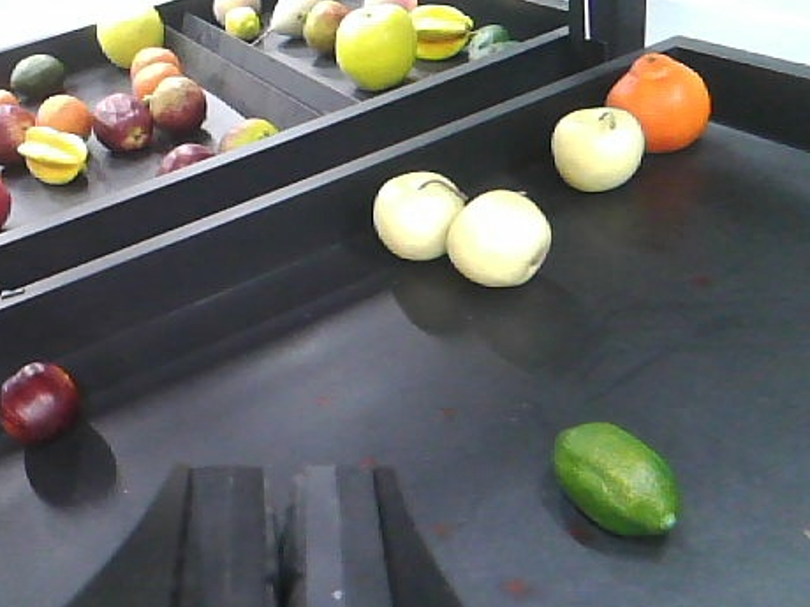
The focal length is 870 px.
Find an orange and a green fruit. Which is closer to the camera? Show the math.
Orange: at (661, 90), depth: about 85.4 cm
Green fruit: at (613, 477), depth: about 50.7 cm
Depths: 50.7 < 85.4
Closer: green fruit
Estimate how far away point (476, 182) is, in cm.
92.1
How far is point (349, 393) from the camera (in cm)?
68.4
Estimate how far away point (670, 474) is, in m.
0.509
